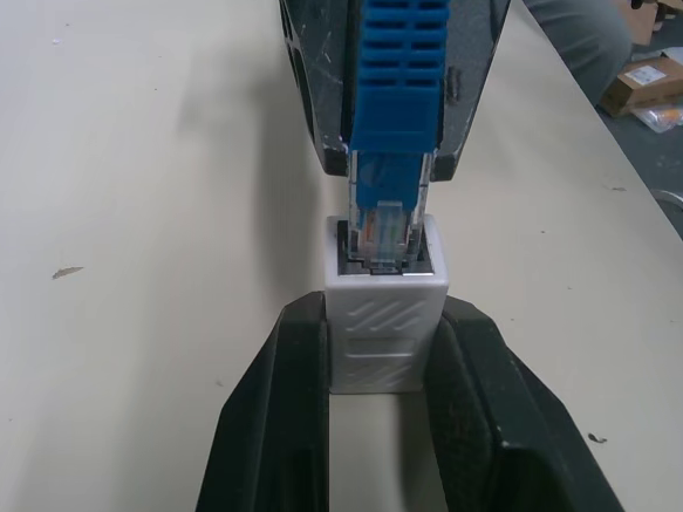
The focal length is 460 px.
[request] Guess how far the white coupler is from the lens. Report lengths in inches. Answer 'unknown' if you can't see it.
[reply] 3.1
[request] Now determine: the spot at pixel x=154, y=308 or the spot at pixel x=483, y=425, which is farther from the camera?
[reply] spot at pixel x=154, y=308
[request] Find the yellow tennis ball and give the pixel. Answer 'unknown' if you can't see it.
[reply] unknown
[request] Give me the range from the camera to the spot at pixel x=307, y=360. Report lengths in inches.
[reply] 2.7
